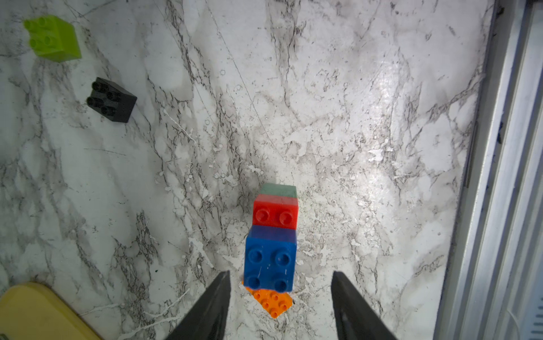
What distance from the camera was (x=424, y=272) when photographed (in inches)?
9.20

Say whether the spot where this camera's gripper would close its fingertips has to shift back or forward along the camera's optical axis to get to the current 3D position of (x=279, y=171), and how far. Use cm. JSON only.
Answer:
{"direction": "forward", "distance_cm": 12.2}

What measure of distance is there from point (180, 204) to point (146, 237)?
6.0 centimetres

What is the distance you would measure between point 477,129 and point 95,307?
0.505m

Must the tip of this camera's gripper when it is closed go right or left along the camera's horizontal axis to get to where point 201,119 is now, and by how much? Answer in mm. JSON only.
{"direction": "left", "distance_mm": 84}

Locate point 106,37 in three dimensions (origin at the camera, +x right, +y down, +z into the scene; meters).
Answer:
(-0.178, -0.132, 0.197)

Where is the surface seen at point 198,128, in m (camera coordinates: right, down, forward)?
(-0.087, -0.047, 0.211)

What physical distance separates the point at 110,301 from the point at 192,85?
279 millimetres

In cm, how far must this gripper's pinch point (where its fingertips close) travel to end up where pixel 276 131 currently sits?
14.8

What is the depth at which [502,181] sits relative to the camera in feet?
0.694

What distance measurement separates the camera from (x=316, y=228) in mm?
227

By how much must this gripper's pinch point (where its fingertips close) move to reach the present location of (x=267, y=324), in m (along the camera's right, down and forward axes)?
(-0.013, 0.136, 0.155)

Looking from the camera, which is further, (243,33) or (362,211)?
(362,211)

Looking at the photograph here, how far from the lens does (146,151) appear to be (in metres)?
0.216

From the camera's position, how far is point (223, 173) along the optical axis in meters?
0.218

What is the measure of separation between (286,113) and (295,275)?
7.25 inches

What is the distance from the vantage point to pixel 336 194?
22.0 centimetres

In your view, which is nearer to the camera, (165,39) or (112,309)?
(165,39)

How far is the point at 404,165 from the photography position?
21.3 cm

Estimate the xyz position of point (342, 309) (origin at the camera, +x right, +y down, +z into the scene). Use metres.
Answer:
(0.026, 0.051, 0.077)

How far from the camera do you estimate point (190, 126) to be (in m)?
0.210

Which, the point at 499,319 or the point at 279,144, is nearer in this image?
the point at 279,144

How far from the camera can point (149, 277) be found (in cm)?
24.1

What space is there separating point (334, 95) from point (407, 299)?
9.95 inches

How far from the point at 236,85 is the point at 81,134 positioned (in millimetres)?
184
